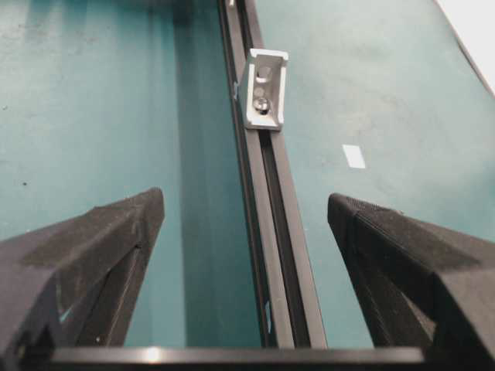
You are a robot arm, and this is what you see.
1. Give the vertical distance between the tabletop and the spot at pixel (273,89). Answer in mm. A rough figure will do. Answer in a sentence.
The spot at pixel (273,89) is 45 mm above the tabletop.
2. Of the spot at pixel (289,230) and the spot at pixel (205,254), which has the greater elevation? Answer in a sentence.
Of the spot at pixel (289,230) and the spot at pixel (205,254), the spot at pixel (289,230) is higher.
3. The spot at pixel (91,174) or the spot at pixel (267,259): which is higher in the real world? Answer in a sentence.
Of the spot at pixel (91,174) and the spot at pixel (267,259), the spot at pixel (267,259) is higher.
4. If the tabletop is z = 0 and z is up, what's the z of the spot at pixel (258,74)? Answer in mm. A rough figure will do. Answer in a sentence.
The spot at pixel (258,74) is 48 mm above the tabletop.
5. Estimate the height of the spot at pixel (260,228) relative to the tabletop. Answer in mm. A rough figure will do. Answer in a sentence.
Relative to the tabletop, the height of the spot at pixel (260,228) is 35 mm.
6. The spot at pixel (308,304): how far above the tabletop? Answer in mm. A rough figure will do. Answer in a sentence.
Measured up from the tabletop, the spot at pixel (308,304) is at 37 mm.
